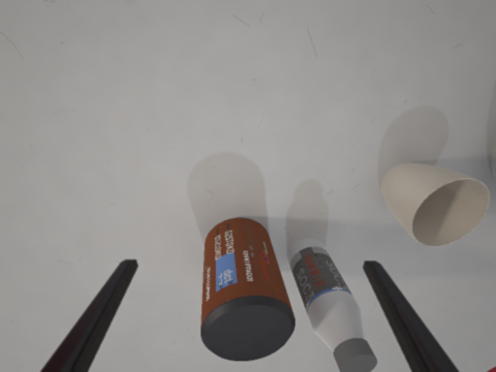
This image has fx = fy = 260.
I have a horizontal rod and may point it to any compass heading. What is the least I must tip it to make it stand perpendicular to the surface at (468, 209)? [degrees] 5 degrees.
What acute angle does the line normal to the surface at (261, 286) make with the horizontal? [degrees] 0 degrees.
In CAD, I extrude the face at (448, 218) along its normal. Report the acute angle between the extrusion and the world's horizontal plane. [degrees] 8 degrees.
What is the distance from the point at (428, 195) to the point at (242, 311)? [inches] 6.9 in.
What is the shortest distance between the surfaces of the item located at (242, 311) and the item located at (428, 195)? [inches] 4.8 in.
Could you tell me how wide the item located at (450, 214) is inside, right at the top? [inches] 2.7 in.
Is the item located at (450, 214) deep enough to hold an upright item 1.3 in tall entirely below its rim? Yes.
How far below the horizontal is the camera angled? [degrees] 63 degrees.
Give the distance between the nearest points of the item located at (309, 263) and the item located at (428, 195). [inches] 3.0 in.
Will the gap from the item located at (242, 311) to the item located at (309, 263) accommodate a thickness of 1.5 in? No.
